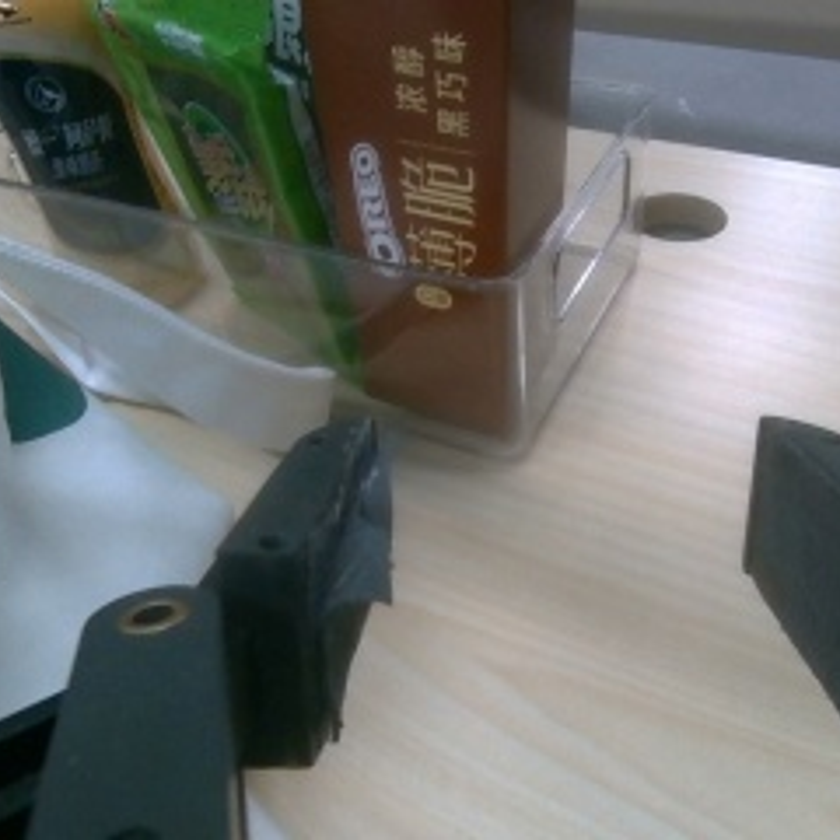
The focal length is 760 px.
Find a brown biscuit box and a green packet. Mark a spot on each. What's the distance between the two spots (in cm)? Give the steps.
Brown biscuit box: at (439, 71), depth ≈ 17.9 cm
Green packet: at (194, 47), depth ≈ 20.9 cm
Offset in the image plane ≈ 7.3 cm
Depth offset = 20.9 − 17.9 = 3.0 cm
Straight-line distance = √(offset in the image plane² + depth offset²) = √(7.3² + 3.0²) = 7.9 cm
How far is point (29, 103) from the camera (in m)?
0.257
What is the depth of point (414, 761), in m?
0.199
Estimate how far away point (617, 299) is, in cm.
34.1
